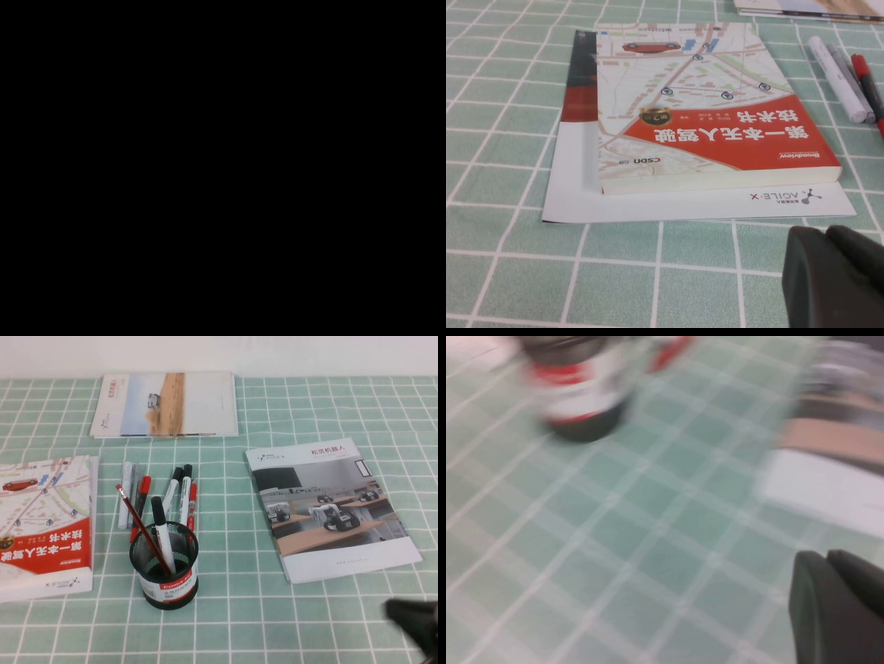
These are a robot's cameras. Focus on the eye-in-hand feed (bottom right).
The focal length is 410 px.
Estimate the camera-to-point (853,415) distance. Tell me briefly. The estimated depth of point (853,415) from the camera is 258 mm.
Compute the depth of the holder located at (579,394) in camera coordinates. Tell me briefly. From where the picture was taken, the holder located at (579,394) is about 238 mm away.
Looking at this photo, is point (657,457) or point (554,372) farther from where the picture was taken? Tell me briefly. Looking at point (657,457) and point (554,372), the one further back is point (657,457).
